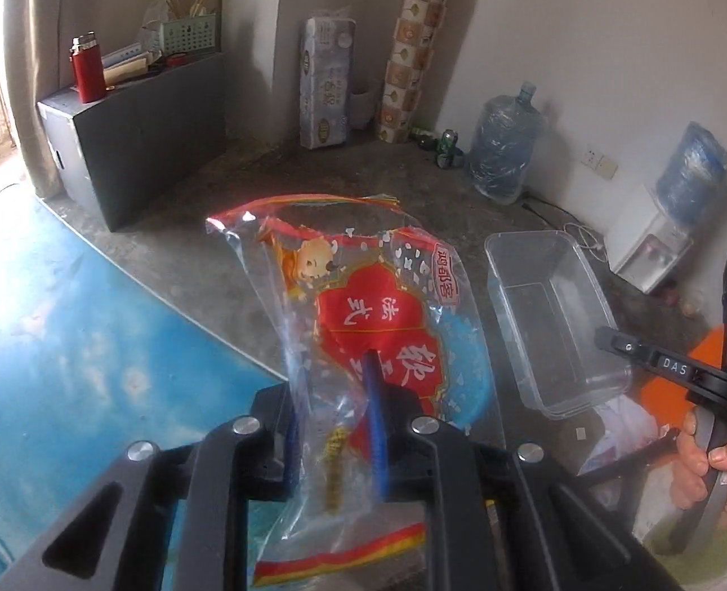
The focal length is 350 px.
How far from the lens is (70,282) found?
0.725 feet

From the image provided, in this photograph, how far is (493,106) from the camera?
108.7cm

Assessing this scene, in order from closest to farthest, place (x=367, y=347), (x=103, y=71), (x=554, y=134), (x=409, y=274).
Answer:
(x=367, y=347) < (x=409, y=274) < (x=103, y=71) < (x=554, y=134)

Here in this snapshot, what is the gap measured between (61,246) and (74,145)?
67.1 cm

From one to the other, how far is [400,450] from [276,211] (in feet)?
0.37

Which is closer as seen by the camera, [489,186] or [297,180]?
[297,180]

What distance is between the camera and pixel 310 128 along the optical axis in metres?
1.17

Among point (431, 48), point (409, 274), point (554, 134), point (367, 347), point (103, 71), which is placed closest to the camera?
point (367, 347)

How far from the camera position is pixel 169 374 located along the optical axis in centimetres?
20.4

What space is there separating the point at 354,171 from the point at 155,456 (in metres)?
1.25

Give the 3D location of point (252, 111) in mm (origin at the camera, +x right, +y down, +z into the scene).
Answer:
(-407, -686, 1114)

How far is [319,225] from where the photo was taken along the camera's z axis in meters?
0.15

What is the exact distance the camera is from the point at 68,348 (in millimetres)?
189

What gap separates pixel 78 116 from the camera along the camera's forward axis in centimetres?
53.1

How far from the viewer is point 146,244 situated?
32.87 inches

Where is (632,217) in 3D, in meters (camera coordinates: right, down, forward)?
(1.153, -0.306, 1.120)

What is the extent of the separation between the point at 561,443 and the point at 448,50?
146.0cm

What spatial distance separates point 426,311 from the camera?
0.467ft

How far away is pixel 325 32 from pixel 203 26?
41.3cm

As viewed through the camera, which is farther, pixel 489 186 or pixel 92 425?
pixel 489 186

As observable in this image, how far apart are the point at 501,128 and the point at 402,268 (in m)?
1.22

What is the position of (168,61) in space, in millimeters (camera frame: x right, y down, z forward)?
(-562, -684, 724)
